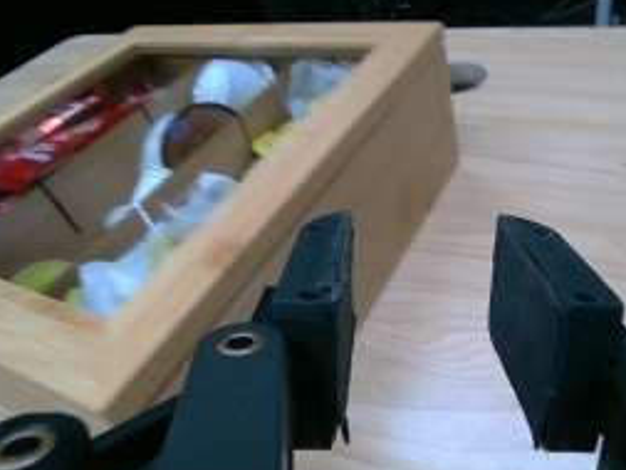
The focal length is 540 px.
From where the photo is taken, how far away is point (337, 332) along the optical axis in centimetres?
7.5

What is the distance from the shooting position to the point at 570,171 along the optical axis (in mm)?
283

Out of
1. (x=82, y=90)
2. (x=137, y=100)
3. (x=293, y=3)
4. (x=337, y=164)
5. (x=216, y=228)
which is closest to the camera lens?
(x=216, y=228)

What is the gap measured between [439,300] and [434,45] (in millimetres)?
125

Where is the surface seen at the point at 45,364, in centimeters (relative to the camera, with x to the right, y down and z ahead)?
(-7.3, 3.6, 15.7)

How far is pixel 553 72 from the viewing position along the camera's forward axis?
36.3 cm

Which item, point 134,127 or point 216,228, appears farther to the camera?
point 134,127

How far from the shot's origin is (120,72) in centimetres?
37.4

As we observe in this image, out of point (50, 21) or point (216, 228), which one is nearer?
point (216, 228)

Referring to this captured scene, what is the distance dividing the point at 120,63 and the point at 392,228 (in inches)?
9.06

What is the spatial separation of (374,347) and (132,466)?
0.578 feet

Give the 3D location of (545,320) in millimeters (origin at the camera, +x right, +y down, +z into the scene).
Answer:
(34, 12, 75)

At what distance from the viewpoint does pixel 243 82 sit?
309 millimetres

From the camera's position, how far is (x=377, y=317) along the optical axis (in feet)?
0.81

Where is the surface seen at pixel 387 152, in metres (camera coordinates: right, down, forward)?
(0.034, -0.037, 0.241)

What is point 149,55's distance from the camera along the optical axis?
38.5cm

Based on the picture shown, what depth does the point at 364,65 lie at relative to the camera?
0.25 m

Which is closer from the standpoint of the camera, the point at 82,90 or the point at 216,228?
the point at 216,228

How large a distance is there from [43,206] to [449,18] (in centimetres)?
202.7

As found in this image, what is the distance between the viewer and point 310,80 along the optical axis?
0.982ft

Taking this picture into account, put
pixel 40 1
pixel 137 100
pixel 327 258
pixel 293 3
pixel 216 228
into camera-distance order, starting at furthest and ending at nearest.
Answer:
pixel 293 3 > pixel 40 1 > pixel 137 100 > pixel 216 228 > pixel 327 258

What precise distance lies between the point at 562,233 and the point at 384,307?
0.10m

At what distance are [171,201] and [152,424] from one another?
18.2cm
